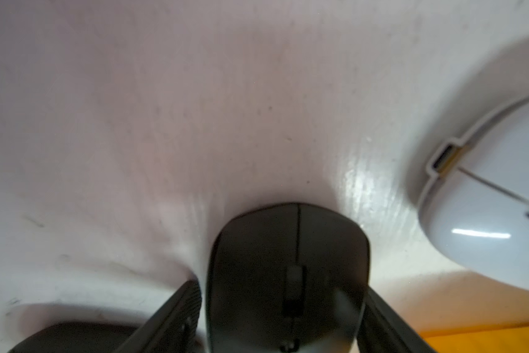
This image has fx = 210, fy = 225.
As viewed from the wrist camera, by how much is the black mouse near (288, 248) above or below the gripper's line?
A: 36 millimetres down
B: 36 millimetres up
-> B: 36 millimetres up
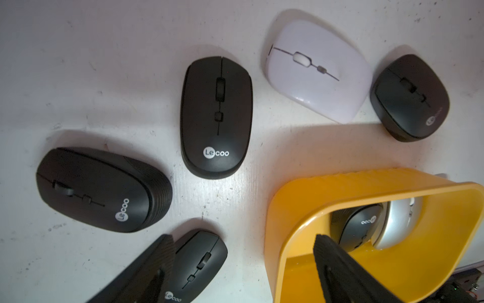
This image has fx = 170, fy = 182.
As viewed from the wrist camera, by how much is the ribbed black mouse above or below the gripper's line?
-> 5 millimetres up.
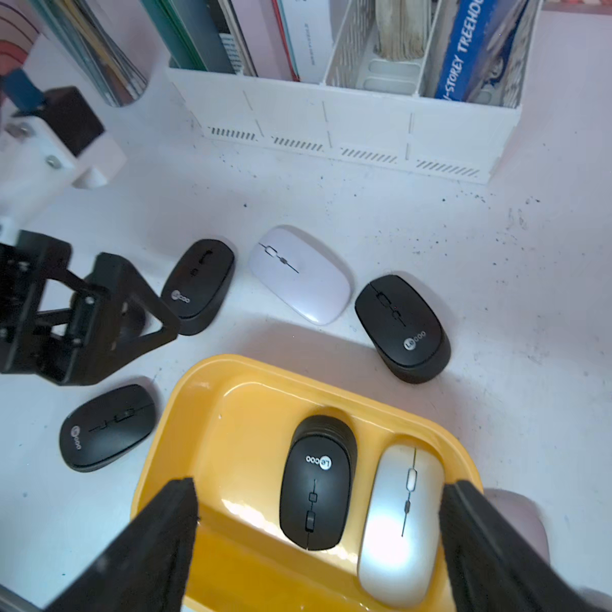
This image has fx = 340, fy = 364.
As viewed from the wrist camera, by how much is the blue book near (467, 47) above or below the gripper's line?
A: 138 millimetres up
B: 138 millimetres down
-> A: 138 millimetres up
